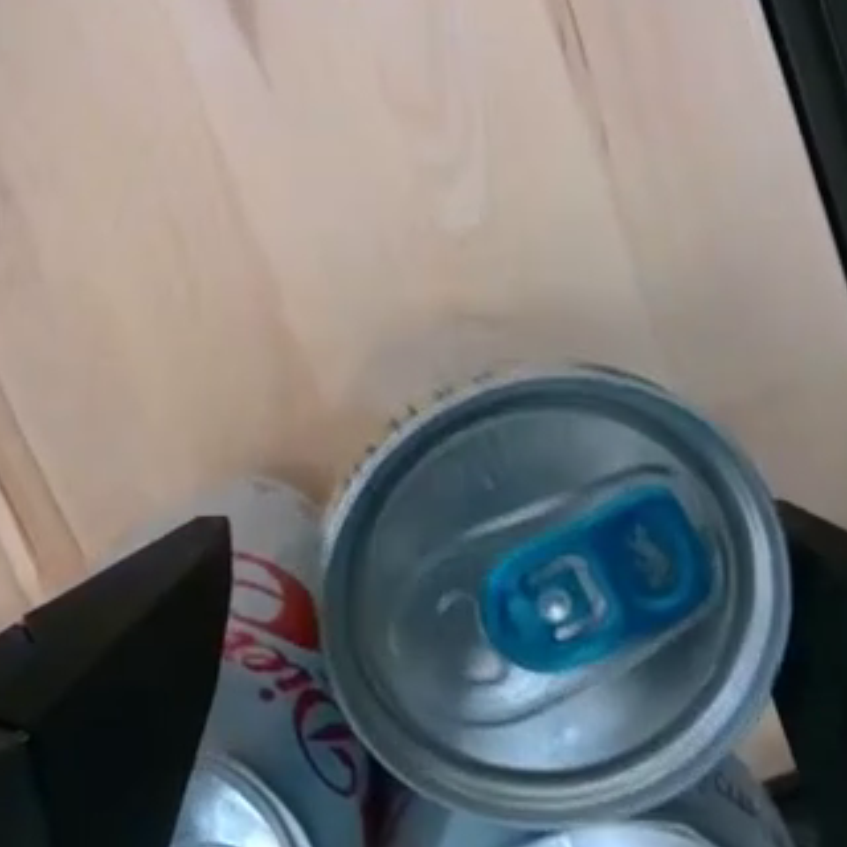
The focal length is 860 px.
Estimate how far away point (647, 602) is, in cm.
9.1
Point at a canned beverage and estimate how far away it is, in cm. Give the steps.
Position in the image: (554, 549)
Endpoints: (324, 596), (787, 596)
Span in pixels = 787 - 324 = 463 px
Actual span ≈ 5.0 cm
Distance from the camera = focal length · actual span / span in pixels = 860 · 5.0 / 463 = 9.3 cm
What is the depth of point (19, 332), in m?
0.219
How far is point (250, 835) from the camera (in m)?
0.108
